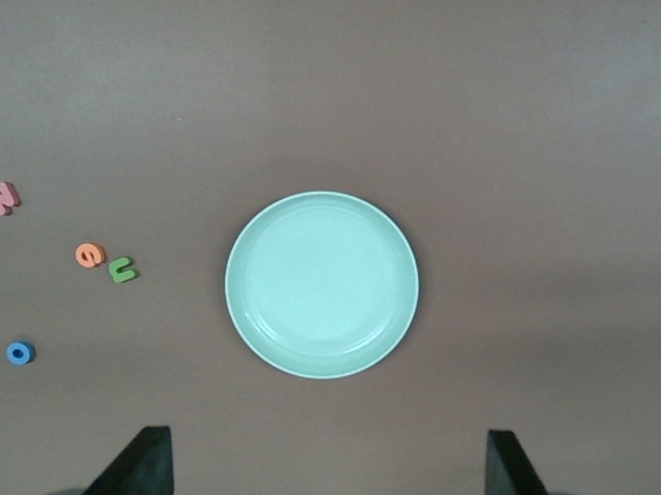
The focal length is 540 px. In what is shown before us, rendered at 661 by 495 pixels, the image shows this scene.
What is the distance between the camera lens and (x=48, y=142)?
56.7 cm

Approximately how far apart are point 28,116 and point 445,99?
425 millimetres

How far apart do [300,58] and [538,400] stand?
451 mm

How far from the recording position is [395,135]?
545mm

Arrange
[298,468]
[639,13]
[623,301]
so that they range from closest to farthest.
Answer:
[639,13] < [623,301] < [298,468]

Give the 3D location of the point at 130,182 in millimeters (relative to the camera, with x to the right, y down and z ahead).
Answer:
(-207, -67, 570)

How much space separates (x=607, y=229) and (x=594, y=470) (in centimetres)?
28.4

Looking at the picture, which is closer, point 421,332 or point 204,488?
point 421,332

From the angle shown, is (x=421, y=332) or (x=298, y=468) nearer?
(x=421, y=332)

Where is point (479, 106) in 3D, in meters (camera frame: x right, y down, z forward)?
(0.152, -0.144, 0.535)

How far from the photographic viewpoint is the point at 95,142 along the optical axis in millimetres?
565

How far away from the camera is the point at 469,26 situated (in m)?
0.522

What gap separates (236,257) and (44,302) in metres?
0.224

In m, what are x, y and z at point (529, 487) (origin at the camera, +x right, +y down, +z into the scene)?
(0.044, 0.053, 0.114)

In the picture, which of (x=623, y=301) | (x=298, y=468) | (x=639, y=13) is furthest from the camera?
(x=298, y=468)

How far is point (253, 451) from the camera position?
0.616 metres

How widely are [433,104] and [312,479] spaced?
0.440m

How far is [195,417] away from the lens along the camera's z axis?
0.613m

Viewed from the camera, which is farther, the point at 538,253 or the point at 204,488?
the point at 204,488

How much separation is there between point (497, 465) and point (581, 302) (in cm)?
49.0

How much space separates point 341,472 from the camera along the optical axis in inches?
24.18

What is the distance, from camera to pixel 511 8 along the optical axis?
517 mm

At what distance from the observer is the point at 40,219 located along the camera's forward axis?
582 millimetres
